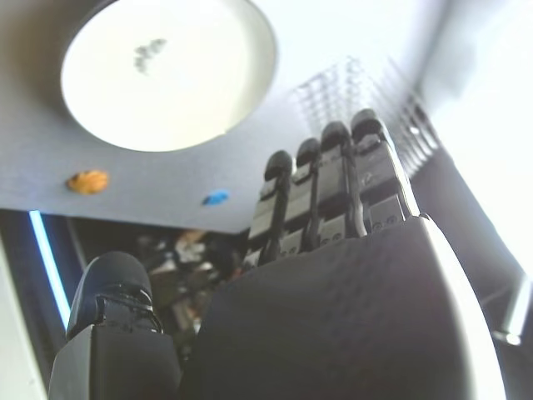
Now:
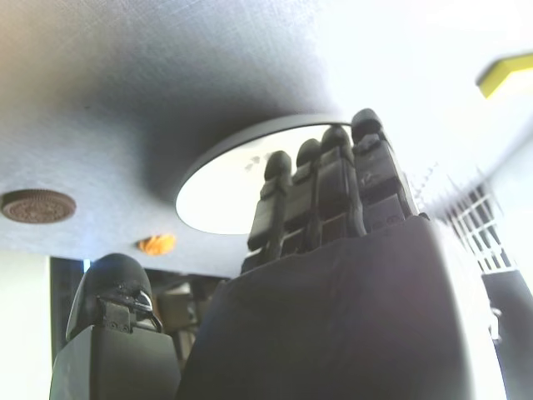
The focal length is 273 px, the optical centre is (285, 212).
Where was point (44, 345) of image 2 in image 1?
[11, 313]
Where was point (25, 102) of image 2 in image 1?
out of view
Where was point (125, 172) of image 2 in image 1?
[12, 81]
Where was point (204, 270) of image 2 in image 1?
[160, 219]
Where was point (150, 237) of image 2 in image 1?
[78, 174]
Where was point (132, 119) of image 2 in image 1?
out of view
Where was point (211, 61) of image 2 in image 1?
out of view
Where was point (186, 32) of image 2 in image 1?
out of view
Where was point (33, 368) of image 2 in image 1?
[4, 335]
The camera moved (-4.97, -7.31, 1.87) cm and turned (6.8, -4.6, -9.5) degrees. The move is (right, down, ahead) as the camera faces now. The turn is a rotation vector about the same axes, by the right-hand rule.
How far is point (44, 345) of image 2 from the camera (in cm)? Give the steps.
Match in image 1: (11, 313)
Lens distortion: too large to triangulate
Estimated depth: about 44.8 cm
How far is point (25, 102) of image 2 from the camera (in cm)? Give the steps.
Match in image 1: out of view, so can't triangulate
Estimated depth: about 13.1 cm
